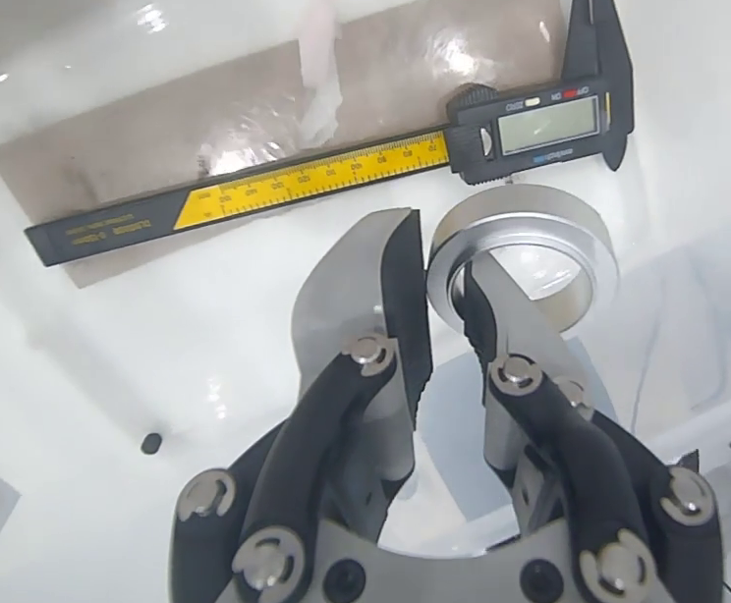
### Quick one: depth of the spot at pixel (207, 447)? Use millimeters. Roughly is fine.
250 mm

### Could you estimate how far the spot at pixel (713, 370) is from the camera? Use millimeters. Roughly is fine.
148 mm

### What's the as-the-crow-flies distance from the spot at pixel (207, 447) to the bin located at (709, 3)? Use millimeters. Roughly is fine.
302 mm

